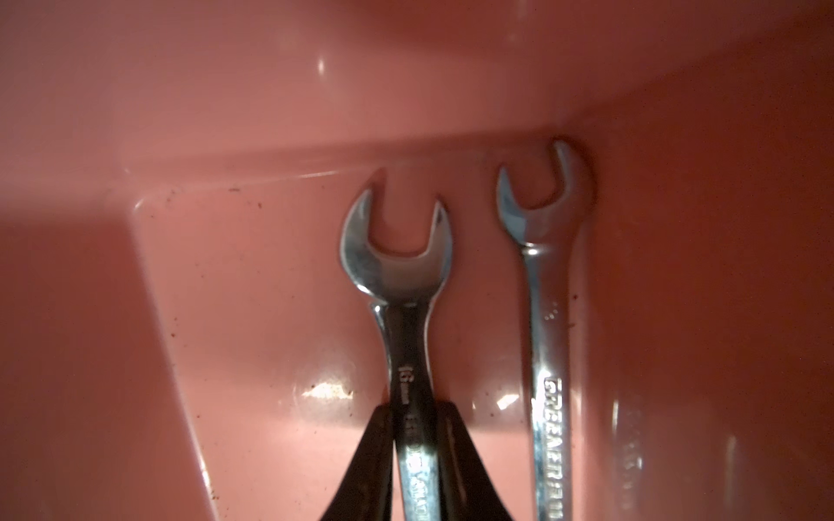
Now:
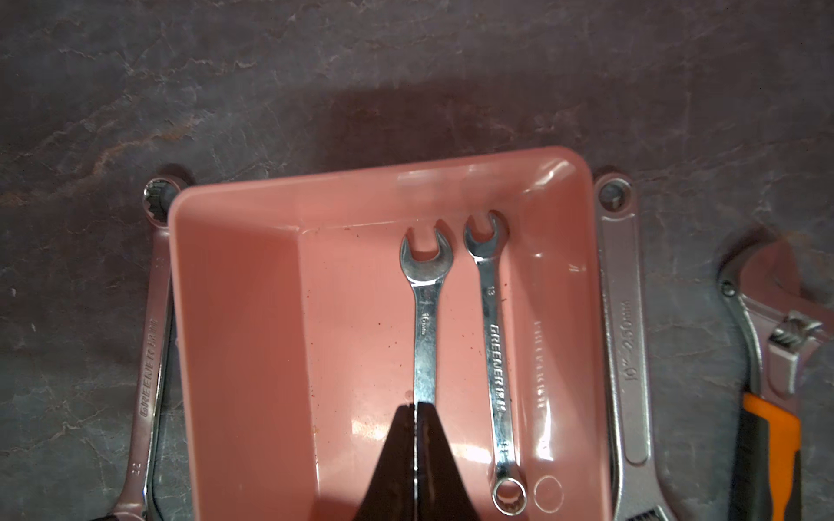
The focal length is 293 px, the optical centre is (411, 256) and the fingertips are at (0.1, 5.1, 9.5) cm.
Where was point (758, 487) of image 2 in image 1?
out of view
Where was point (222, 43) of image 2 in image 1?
out of view
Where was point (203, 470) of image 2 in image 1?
out of view
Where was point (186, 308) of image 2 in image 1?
out of view
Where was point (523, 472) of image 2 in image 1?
out of view
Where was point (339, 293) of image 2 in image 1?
[231, 325]
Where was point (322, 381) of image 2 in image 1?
[228, 477]
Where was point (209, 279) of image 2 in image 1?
out of view
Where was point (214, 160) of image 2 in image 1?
out of view
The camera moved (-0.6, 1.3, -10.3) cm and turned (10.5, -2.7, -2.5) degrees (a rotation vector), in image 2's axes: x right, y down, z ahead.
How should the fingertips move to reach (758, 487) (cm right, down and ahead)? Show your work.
Match in image 1: out of view, so can't triangulate
Estimated depth ≈ 16.5 cm
Right of the camera ≈ 19.6 cm
Down from the camera ≈ 12.2 cm
Offset = (right, down, depth) - fingertips = (19.6, 12.2, 16.5) - (0.1, 5.1, 9.5) = (19.5, 7.1, 7.0) cm
Between the fingers? no
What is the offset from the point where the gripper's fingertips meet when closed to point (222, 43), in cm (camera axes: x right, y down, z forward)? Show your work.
Match in image 1: out of view, so can't triangulate
Estimated depth ≈ 20.3 cm
Right of the camera ≈ -13.2 cm
Down from the camera ≈ -13.8 cm
Offset = (right, down, depth) - fingertips = (-13.2, -13.8, 20.3) - (0.1, 5.1, 9.5) = (-13.3, -18.9, 10.8) cm
Between the fingers? no
